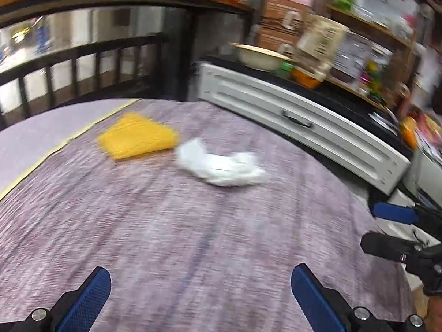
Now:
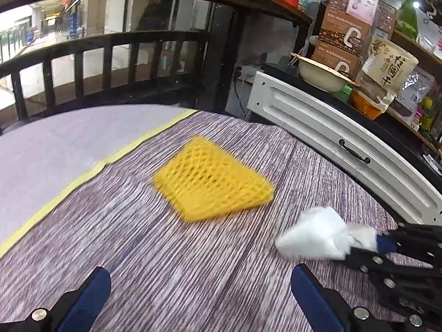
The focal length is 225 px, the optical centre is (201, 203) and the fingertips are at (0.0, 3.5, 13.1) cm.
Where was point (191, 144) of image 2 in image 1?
[125, 118]
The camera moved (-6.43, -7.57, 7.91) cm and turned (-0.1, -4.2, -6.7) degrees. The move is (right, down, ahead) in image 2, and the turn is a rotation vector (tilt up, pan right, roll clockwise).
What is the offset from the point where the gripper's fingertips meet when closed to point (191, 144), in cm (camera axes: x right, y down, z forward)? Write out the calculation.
Same point in image 1: (125, 118)
Lens distortion: too large to triangulate
Depth by eye ≈ 22.4 cm
Right of the camera = (x - centre x) × depth / focal length = (191 - 201) × 22.4 / 225 = -1.0 cm
Down from the camera = (y - centre y) × depth / focal length = (144 - 203) × 22.4 / 225 = -5.9 cm
From the fingertips = (right, down, depth) - fingertips = (-1.0, -5.9, 22.4) - (0.0, 3.5, 13.1) = (-1.0, -9.4, 9.3) cm
If I closed now, would that point be between the fingertips? no
